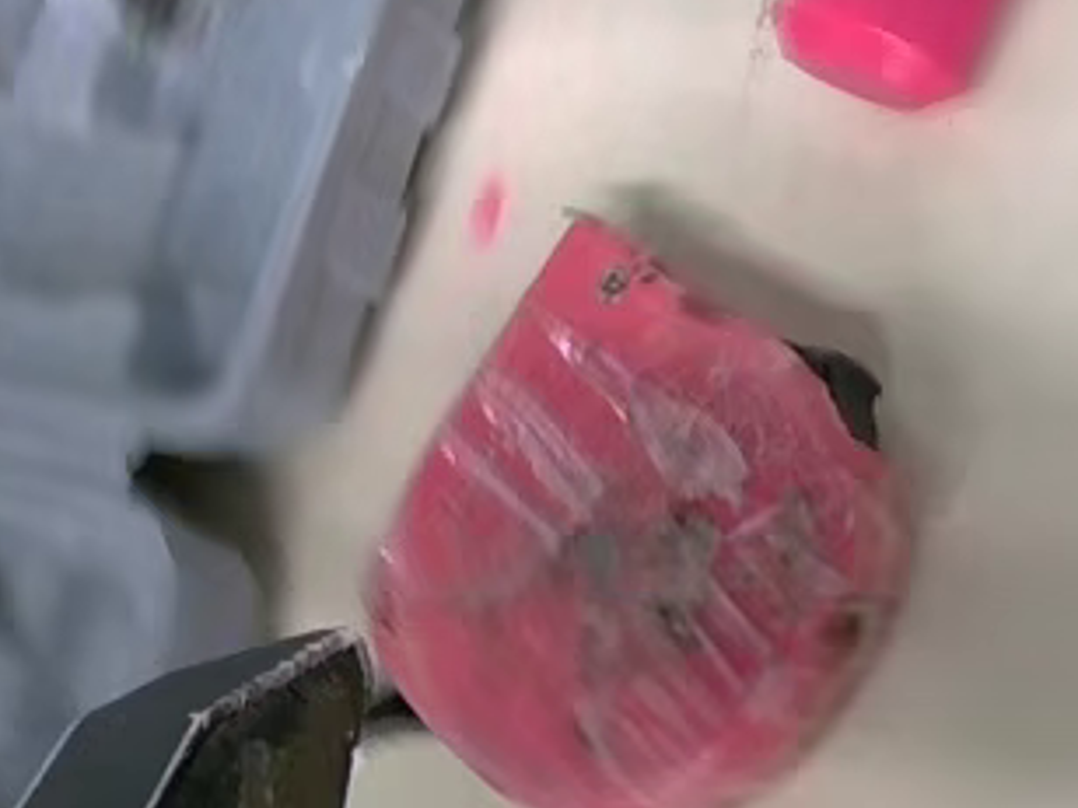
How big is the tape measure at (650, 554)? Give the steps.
True size ~ 5.8 cm
Edge pixels: (505, 796), (781, 337)
Size in pixels = sqrt((781 - 505)**2 + (796 - 337)**2) = 536 px
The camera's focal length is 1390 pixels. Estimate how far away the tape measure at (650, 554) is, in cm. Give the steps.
Distance from the camera = focal length * true size / size in pixels = 1390 * 5.8 / 536 = 15.0 cm
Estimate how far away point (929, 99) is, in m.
0.15
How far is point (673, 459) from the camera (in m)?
0.15
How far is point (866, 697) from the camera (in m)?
0.15
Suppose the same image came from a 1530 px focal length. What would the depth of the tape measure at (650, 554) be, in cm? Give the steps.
Distance from the camera = focal length * true size / size in pixels = 1530 * 5.8 / 536 = 16.6 cm
